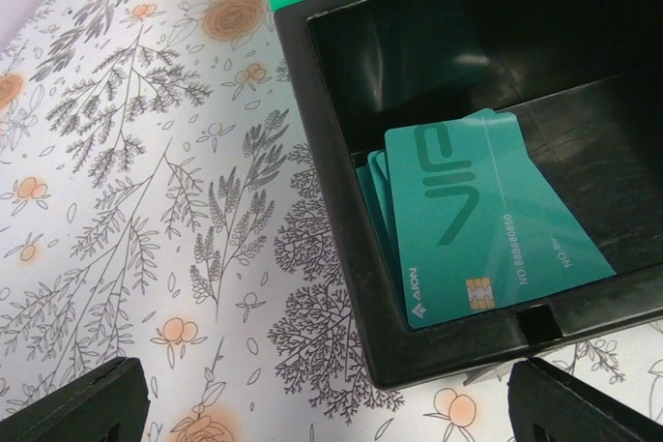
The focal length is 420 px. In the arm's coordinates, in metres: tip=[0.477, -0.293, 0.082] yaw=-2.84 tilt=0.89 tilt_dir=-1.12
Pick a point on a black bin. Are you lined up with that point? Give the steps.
Black bin: pixel (604, 70)
Spot straight below the gripper: (363, 400)
Error right in the picture ~ 0.115 m
Error up in the picture ~ 0.134 m
Picture right, in the arm's axes = (cos(yaw), sin(yaw)) = (cos(-2.84), sin(-2.84)) = (-0.955, -0.297)
Picture up, in the arm's axes = (-sin(yaw), cos(yaw)) = (0.297, -0.955)
Move = error right * picture right + error up * picture up = 0.115 * (-0.955, -0.297) + 0.134 * (0.297, -0.955) = (-0.070, -0.162) m
Target = tip + move = (0.477, -0.293) + (-0.070, -0.162) = (0.407, -0.455) m
Distance to move = sqrt((-0.070)**2 + (-0.162)**2) = 0.176 m
Lined up (within 0.02 m)? 0.176 >= 0.02, so no
